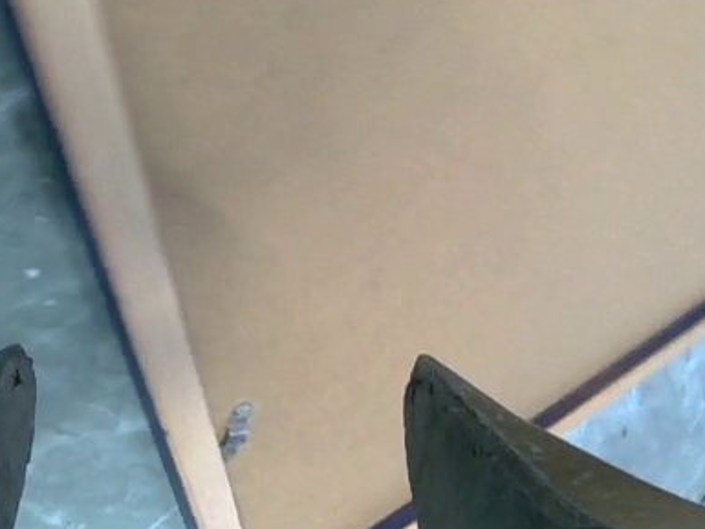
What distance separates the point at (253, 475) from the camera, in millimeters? 281 mm.
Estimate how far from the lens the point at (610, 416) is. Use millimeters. 480 mm.
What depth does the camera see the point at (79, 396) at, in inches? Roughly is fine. 9 in.
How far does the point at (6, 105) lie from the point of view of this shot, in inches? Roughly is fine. 7 in.
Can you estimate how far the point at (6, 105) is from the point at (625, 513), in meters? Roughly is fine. 0.15 m.
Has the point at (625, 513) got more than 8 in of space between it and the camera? No.
